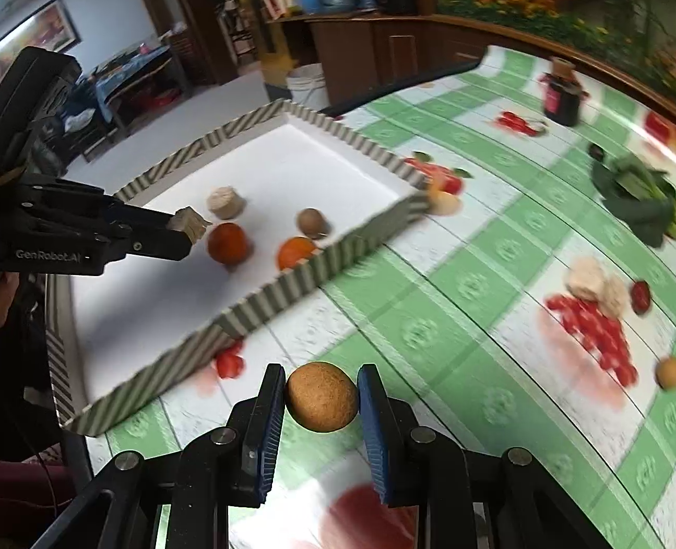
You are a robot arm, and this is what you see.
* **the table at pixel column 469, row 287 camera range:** 21.1 centimeters
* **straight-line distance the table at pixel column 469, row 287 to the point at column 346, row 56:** 154.1 centimeters
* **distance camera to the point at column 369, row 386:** 10.2 centimeters
